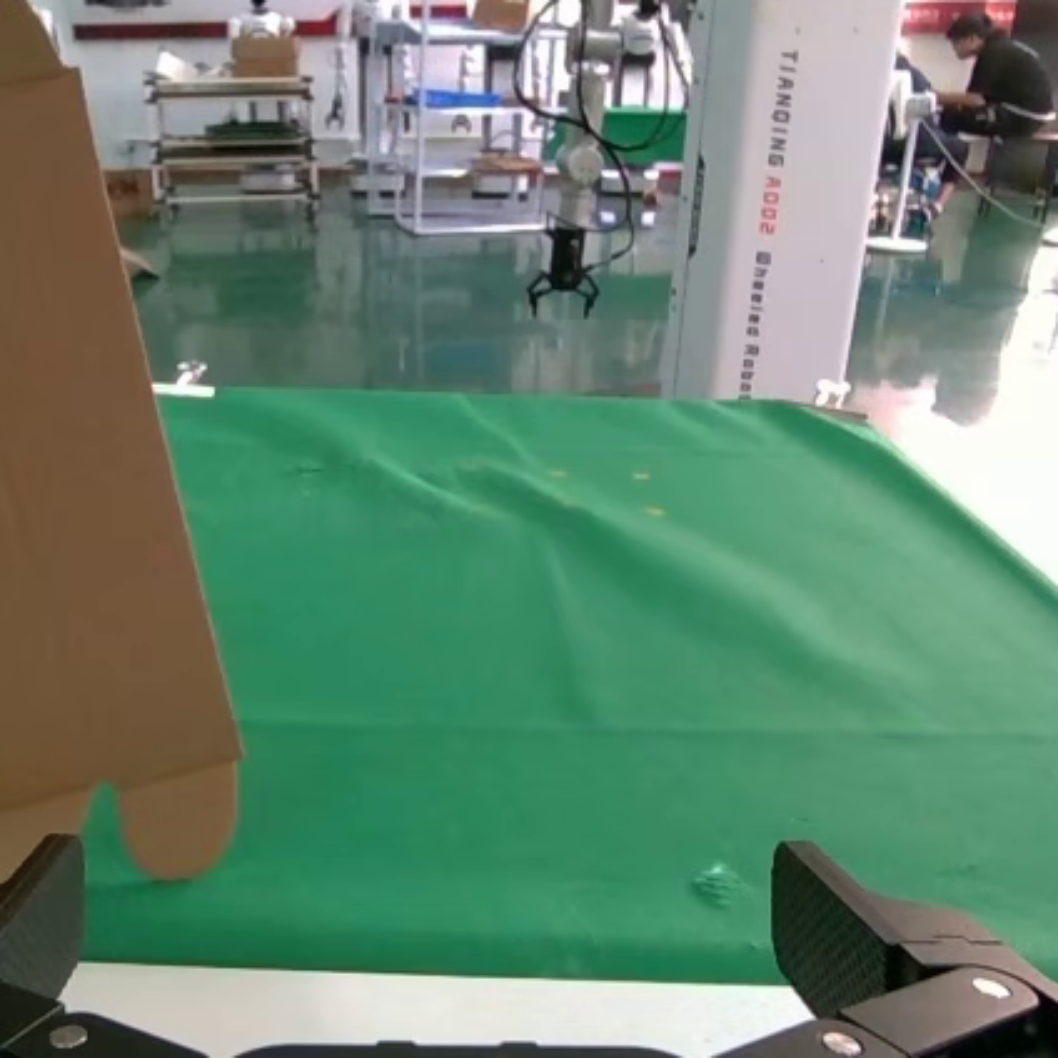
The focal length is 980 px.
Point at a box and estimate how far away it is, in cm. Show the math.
Pixel: (260, 58)
Opposite edges: (233, 57), (300, 57)
Span in pixels = 300 − 233 = 67 px
Actual span ≈ 32.7 cm
Distance from the camera = focal length × actual span / span in pixels = 980 × 32.7 / 67 = 478.3 cm
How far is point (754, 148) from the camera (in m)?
1.712
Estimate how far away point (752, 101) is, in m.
1.684
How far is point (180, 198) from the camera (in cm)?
525.9
